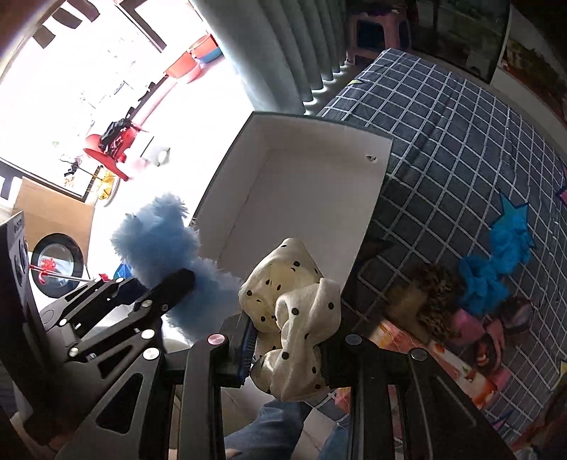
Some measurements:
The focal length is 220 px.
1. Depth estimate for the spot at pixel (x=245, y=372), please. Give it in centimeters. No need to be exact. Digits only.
7
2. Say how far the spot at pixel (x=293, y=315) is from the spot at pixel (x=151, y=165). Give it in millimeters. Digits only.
1692
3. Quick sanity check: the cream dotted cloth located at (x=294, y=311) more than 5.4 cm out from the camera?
Yes.
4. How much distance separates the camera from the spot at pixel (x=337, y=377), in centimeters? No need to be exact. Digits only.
7
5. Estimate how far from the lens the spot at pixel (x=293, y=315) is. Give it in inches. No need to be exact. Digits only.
3
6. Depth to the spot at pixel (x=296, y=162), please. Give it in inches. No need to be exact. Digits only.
13
